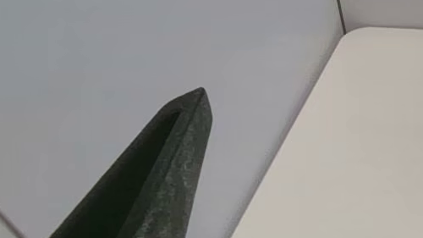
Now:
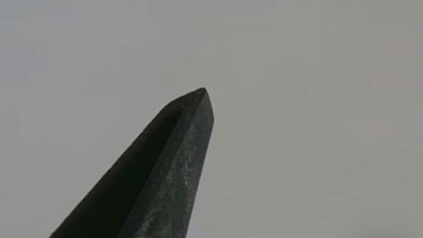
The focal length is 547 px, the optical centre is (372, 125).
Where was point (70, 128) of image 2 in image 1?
out of view
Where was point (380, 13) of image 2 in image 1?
out of view
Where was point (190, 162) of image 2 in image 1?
on the gripper
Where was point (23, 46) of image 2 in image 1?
out of view
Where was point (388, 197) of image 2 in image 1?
out of view
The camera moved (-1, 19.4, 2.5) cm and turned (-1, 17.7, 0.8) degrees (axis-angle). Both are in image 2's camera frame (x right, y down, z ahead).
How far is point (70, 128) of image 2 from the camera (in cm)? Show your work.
In image 1: out of view, so can't triangulate
Depth: about 24.3 cm
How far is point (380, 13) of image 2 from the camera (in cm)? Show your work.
In image 1: out of view, so can't triangulate
Depth: about 32.3 cm
